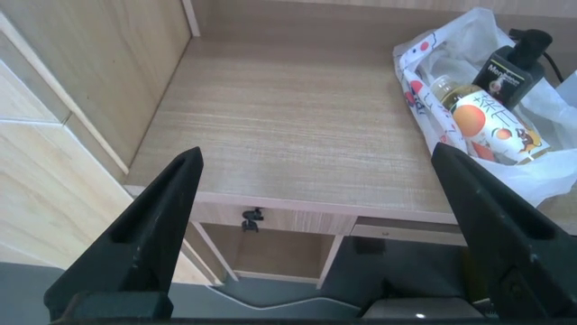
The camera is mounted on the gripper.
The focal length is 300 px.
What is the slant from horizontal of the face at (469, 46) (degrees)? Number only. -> 63
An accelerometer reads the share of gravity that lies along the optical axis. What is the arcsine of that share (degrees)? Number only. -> 55
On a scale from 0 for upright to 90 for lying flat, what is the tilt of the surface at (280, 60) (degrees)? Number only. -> 90
